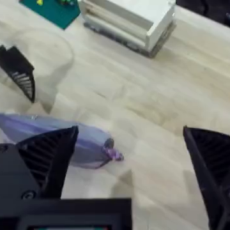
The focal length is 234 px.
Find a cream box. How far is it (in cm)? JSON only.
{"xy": [129, 18], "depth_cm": 51.0}
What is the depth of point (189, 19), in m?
0.593
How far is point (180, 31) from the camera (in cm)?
58.1
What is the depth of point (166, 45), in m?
0.567
